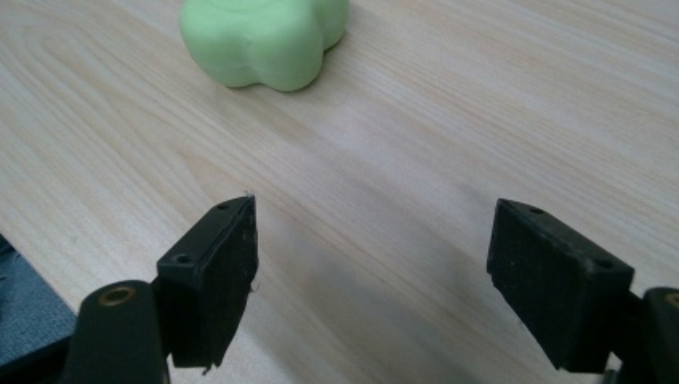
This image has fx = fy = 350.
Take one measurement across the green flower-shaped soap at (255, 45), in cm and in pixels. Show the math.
Physical span: about 5.8 cm
Opposite edges: (186, 45), (333, 45)
Span in pixels = 333 - 186 = 147 px
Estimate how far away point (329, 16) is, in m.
0.131
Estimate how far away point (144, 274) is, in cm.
12.8
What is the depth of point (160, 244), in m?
0.131
